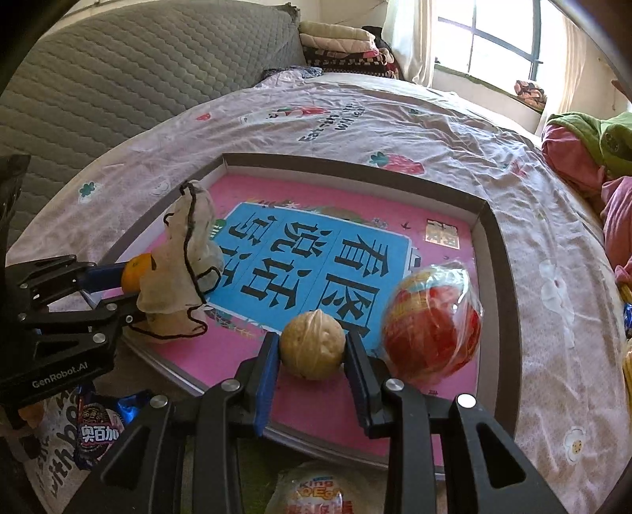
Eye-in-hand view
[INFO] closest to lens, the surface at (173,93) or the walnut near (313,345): the walnut near (313,345)
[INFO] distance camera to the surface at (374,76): 42 inches
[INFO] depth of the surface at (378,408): 3 inches
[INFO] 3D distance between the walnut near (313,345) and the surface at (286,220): 5 inches
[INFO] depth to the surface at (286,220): 8 inches
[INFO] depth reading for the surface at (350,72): 48 inches
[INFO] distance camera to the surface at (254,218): 8 inches
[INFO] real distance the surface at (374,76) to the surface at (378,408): 64 inches
